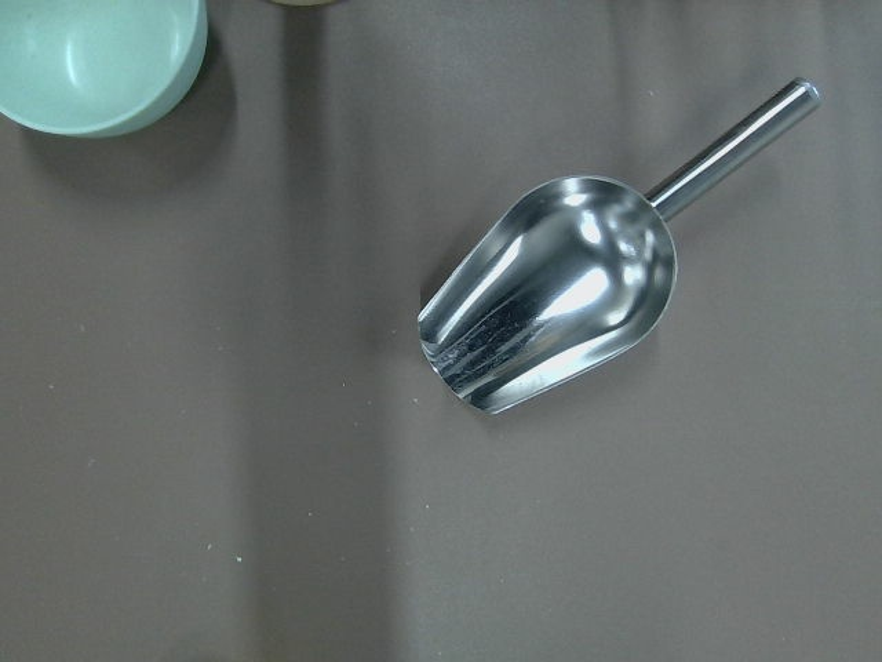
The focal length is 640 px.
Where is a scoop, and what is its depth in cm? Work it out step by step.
Position in the image: (551, 295)
Opposite edges: (595, 177), (666, 306)
Size in pixels = √((666 − 595)² + (306 − 177)²) = 147 px
Actual size ≈ 7.7 cm
Distance = focal length × actual size / size in pixels = 640 × 7.7 / 147 = 33.5 cm
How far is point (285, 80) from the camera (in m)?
0.382
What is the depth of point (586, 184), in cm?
33.5
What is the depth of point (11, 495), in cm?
38.7
